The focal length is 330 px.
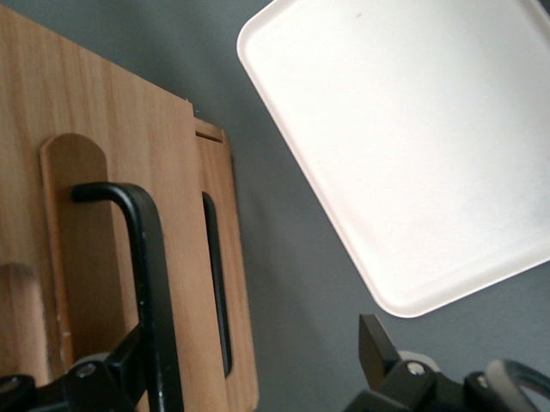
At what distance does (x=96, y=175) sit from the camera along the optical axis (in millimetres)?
160

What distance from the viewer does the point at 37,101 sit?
0.142m

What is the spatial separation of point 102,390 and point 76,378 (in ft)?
0.048

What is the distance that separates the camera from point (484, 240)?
1.096ft

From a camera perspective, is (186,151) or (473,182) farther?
(473,182)

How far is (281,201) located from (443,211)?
0.177m

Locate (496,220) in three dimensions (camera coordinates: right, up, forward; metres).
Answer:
(0.218, -0.014, 0.330)

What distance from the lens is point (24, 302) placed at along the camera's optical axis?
12.8cm

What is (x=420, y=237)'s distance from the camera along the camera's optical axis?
352 millimetres

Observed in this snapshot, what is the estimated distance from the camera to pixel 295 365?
1.315ft

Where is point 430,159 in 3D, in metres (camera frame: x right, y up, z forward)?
(0.158, 0.050, 0.345)

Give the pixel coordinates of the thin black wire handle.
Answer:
(151, 275)

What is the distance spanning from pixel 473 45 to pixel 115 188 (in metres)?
0.357

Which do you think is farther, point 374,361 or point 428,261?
point 428,261

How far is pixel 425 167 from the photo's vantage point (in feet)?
1.137

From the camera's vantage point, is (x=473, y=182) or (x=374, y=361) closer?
(x=374, y=361)

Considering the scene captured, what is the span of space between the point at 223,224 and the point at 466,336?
0.284m

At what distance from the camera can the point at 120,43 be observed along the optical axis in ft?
1.456
